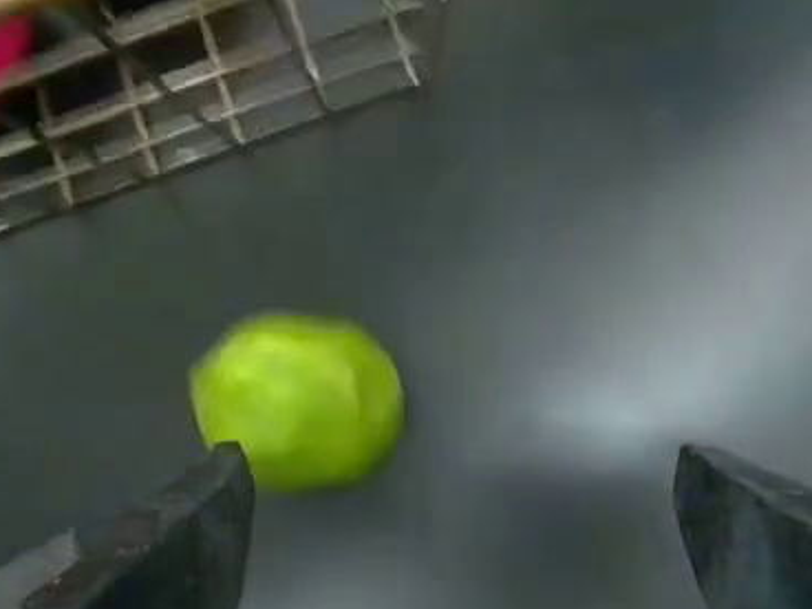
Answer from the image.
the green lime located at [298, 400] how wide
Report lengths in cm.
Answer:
Around 5.5 cm
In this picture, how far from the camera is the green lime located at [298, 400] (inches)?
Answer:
Around 6.8 in
